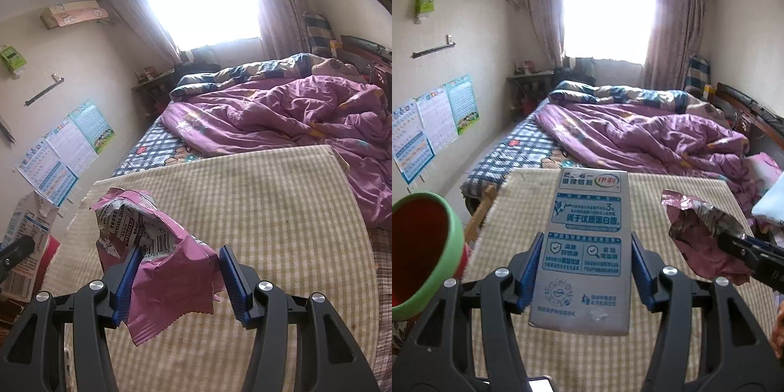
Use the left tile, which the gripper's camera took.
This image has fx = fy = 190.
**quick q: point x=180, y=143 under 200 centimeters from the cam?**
yes

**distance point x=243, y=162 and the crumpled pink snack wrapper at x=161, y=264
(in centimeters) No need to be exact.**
approximately 26 centimeters

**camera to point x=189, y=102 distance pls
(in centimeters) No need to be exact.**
approximately 145 centimeters

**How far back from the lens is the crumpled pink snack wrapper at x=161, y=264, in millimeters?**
approximately 94 millimeters

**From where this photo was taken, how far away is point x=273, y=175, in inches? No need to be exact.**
approximately 11 inches

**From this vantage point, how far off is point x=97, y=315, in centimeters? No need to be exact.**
approximately 5 centimeters

